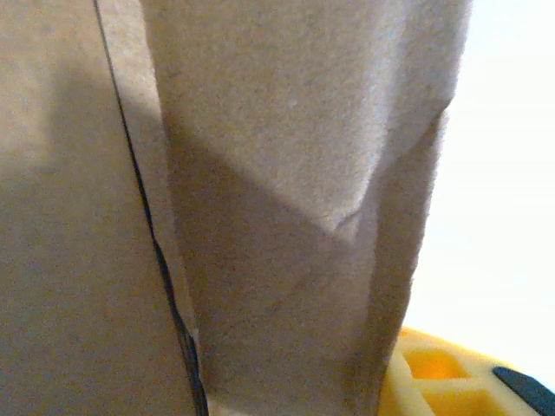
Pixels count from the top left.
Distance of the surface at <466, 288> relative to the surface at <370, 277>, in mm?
194 mm.
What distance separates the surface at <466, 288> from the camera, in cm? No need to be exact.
22 cm.
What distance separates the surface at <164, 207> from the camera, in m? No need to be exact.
0.06 m.
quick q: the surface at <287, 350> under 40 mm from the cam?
No.
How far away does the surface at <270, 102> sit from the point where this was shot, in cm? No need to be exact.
5 cm.
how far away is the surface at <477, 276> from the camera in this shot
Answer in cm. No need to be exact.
22 cm.
